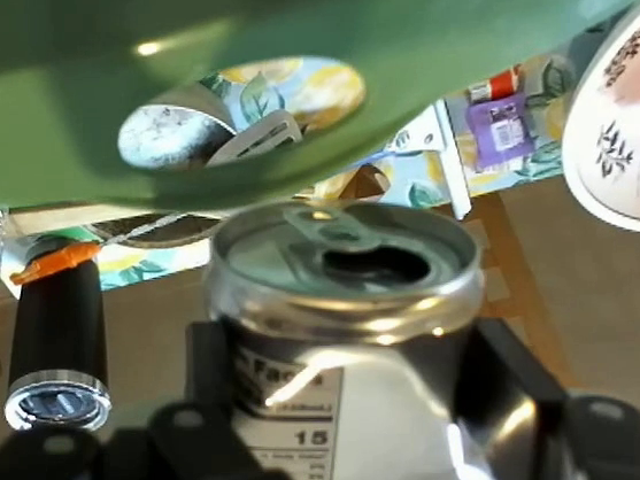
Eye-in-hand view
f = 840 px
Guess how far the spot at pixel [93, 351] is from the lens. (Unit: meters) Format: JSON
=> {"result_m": 0.731}
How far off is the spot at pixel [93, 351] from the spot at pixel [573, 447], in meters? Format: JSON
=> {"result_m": 0.660}
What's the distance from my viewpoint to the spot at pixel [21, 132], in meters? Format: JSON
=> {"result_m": 0.141}
